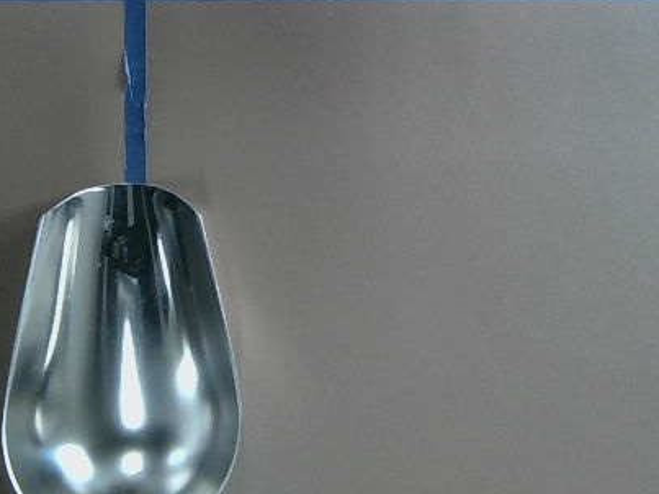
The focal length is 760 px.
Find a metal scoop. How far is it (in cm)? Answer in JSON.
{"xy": [120, 419], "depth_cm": 32.4}
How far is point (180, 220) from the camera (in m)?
0.339
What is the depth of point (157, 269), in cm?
33.3
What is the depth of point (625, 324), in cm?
35.2
